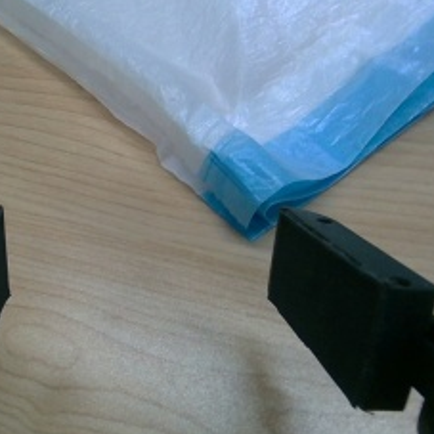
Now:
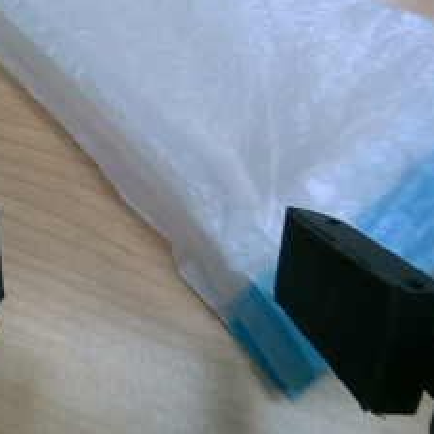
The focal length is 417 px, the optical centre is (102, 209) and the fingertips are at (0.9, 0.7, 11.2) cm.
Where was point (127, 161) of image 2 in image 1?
[117, 88]
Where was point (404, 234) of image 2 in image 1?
[352, 115]
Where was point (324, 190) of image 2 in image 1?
[285, 93]
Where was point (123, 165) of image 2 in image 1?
[114, 91]
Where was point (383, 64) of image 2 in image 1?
out of view
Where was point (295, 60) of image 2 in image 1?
out of view
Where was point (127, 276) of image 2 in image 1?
[119, 171]
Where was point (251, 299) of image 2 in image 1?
[212, 164]
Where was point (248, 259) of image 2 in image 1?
[208, 135]
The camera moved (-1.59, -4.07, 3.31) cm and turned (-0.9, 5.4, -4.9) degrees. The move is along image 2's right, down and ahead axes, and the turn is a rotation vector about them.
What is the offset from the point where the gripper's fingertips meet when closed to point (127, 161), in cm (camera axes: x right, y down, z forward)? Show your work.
Match in image 1: (117, 88)
Lens distortion: small
With the camera's turn undone = (117, 88) rotated by (0.9, -5.4, 4.9) degrees = (88, 81)
Parallax in y = 81 − 161 = -80 px
Pixels from centre = 81 − 209 = -128 px
Depth = (focal length × move down − pixels from centre × move ahead) ÷ parallax = (417 × (-4.07) − (-128) × 3.31) ÷ (-80) = (-1697.19 − (-423.68)) ÷ (-80) = -1273.51 ÷ (-80) = 15.9 cm
Right of the camera = (x − centre x) × depth ÷ focal length = (127 − 102) × 15.9 ÷ 417 = 1.0 cm
Down from the camera = (y − centre y) × depth ÷ focal length = (161 − 209) × 15.9 ÷ 417 = -1.8 cm
From the fingertips = (right, down, depth) − fingertips = (1.0, -1.8, 15.9) − (0.9, 0.7, 11.2) = (0.1, -2.5, 4.7) cm
If I closed now, would that point be between the fingertips? no
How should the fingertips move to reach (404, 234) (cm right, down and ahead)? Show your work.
Match in image 1: (352, 115)
Lens distortion: small
With the camera's turn undone = (352, 115) rotated by (0.9, -5.4, 4.9) degrees = (309, 132)
Parallax in y = 132 − 234 = -102 px
Pixels from centre = 132 − 209 = -77 px
Depth = (focal length × move down − pixels from centre × move ahead) ÷ parallax = (417 × (-4.07) − (-77) × 3.31) ÷ (-102) = (-1697.19 − (-254.87)) ÷ (-102) = -1442.32 ÷ (-102) = 14.1 cm
Right of the camera = (x − centre x) × depth ÷ focal length = (404 − 102) × 14.1 ÷ 417 = 10.2 cm
Down from the camera = (y − centre y) × depth ÷ focal length = (234 − 209) × 14.1 ÷ 417 = 0.8 cm
From the fingertips = (right, down, depth) − fingertips = (10.2, 0.8, 14.1) − (0.9, 0.7, 11.2) = (9.3, 0.1, 2.9) cm
If I closed now, would that point be between the fingertips? no
